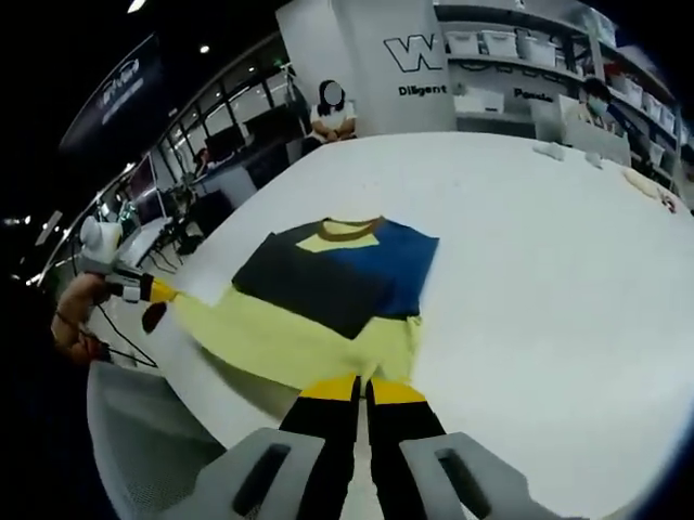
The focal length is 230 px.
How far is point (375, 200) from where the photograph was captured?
1.582ft

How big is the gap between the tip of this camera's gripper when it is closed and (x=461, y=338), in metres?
0.143

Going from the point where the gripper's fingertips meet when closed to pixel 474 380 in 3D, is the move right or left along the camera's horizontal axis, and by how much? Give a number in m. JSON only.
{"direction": "right", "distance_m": 0.104}

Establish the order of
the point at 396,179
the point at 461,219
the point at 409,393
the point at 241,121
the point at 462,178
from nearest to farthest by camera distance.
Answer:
the point at 409,393
the point at 461,219
the point at 462,178
the point at 396,179
the point at 241,121

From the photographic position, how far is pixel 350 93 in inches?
71.55

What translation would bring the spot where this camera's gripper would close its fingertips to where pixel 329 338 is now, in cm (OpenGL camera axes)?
(-4.9, -2.7, -14.2)

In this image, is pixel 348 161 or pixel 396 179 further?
pixel 348 161

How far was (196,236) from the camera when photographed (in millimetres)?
2627

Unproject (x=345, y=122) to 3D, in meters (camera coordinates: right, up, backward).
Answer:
(-0.130, 1.343, -1.755)

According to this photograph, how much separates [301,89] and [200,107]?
311.3 centimetres

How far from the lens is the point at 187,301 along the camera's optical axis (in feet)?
0.868

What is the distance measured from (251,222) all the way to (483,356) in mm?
623

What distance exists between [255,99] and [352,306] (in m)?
4.126

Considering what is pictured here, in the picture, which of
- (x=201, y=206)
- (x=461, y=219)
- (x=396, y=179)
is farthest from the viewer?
(x=201, y=206)

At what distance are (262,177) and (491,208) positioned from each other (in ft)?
7.221

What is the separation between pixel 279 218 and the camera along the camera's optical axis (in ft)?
1.798

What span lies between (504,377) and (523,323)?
0.072 m

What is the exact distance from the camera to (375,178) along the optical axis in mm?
575

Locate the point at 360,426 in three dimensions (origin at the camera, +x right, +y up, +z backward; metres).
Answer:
(0.001, -0.151, -0.186)

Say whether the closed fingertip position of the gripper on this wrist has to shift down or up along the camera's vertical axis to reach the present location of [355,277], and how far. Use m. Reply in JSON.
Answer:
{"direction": "up", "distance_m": 0.046}

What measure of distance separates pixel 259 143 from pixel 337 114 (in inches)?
50.70

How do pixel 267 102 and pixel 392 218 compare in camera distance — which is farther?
pixel 267 102

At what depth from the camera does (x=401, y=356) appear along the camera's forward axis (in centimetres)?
23.2

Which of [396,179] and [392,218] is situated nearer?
[392,218]

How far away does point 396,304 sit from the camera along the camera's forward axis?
10.85 inches

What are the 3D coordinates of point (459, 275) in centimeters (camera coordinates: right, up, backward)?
(13.4, -0.6, -28.9)

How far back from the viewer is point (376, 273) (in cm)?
32.1
